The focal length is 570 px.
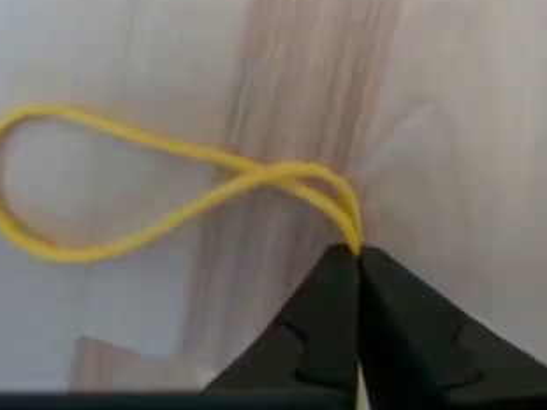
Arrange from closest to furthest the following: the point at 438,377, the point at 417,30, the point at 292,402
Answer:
the point at 292,402, the point at 438,377, the point at 417,30

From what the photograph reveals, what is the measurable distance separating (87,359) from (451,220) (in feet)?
0.24

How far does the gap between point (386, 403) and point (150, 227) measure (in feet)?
0.16

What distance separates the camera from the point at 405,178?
0.10 meters

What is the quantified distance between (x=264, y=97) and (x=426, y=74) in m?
0.03

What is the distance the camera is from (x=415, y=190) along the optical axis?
9.7 centimetres

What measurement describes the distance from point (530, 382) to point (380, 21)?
60 millimetres

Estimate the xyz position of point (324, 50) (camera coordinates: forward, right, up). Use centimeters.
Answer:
(9.4, 0.9, 2.6)

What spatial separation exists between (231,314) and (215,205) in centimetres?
2.0

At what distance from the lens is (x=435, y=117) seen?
0.09 meters

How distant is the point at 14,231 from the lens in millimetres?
105

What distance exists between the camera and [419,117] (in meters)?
0.09

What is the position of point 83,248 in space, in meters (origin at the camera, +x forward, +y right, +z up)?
(0.106, -0.034, -0.008)

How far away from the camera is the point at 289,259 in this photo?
10.2 centimetres

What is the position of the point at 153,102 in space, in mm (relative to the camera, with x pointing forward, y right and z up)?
(99, -20, 18)

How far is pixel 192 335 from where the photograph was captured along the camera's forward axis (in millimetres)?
107

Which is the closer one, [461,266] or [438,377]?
[438,377]

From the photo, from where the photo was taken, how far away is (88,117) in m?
0.10

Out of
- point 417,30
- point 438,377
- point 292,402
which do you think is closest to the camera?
point 292,402

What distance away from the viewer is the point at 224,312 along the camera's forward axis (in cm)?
10.6

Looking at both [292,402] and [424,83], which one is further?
[424,83]

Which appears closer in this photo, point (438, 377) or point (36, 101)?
point (438, 377)
